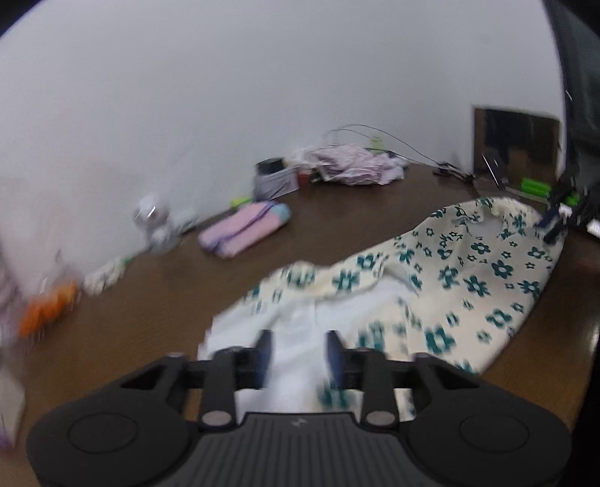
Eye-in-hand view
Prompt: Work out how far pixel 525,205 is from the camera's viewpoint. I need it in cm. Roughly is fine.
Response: I'd estimate 34 cm.

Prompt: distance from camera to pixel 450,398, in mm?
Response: 65 mm or so.

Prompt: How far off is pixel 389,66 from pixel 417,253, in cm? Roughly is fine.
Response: 94 cm or so.

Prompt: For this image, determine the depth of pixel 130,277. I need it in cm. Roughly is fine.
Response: It's roughly 49 cm from the lens.

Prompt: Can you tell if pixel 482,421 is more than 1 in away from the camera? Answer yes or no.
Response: yes

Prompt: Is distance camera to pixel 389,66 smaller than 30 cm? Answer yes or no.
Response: no

